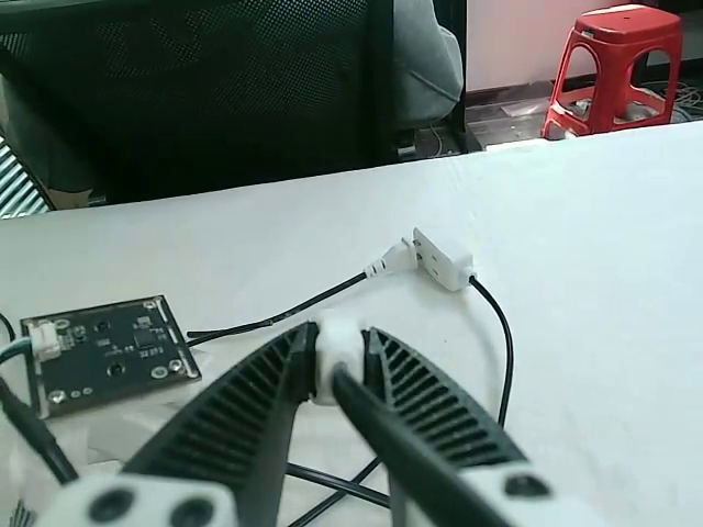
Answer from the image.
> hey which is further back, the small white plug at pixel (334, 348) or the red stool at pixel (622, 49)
The red stool is deeper.
